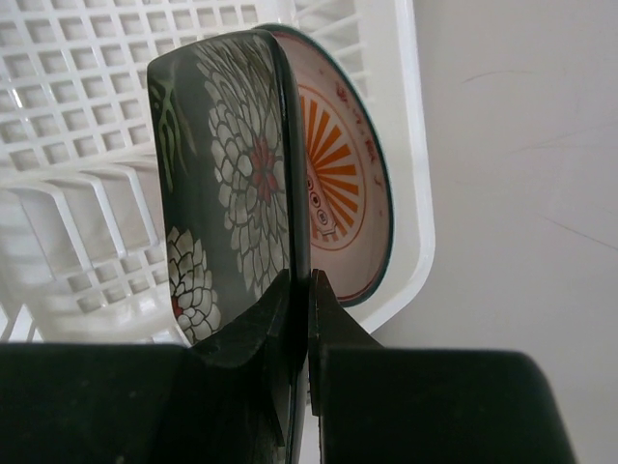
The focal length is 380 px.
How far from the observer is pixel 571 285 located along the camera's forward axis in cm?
30.1

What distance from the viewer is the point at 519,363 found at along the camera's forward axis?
0.03 m

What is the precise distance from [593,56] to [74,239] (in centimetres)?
42.1

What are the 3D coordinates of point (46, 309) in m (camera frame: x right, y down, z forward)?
(-0.216, 0.064, 0.299)

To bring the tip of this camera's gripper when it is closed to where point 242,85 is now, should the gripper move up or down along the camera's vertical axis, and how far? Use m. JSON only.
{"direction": "up", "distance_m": 0.074}

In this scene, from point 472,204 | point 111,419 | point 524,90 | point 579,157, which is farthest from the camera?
point 472,204

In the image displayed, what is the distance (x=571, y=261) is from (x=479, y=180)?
11.2cm

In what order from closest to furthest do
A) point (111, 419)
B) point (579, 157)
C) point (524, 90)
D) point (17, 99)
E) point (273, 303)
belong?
1. point (111, 419)
2. point (273, 303)
3. point (17, 99)
4. point (579, 157)
5. point (524, 90)

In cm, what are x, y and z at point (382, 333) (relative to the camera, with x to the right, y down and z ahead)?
(8.4, 13.5, 48.9)

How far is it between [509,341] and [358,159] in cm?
23.7

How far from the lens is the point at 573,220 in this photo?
0.30m

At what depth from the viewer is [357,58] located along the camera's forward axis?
297 mm

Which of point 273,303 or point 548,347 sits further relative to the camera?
point 548,347

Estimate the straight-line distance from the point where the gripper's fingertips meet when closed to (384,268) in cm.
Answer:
8.6

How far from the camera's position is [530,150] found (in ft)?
1.08

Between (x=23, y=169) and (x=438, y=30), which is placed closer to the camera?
(x=23, y=169)

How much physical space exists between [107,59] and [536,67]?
35.1 cm

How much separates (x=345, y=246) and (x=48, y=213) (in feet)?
0.75

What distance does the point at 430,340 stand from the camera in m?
0.42

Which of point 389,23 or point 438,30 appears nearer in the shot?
point 389,23

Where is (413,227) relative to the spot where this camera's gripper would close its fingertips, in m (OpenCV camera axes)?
(0.086, -0.020, 0.166)

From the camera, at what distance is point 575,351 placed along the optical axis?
0.30 meters

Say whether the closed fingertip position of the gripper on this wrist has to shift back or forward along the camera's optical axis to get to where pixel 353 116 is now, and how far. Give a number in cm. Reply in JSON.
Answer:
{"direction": "forward", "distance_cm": 6.7}

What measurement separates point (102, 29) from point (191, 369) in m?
0.33

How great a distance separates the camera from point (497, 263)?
0.35 m

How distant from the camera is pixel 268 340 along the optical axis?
79 millimetres

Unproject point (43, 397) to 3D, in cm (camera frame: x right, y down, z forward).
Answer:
(-2.3, 1.4, 3.1)
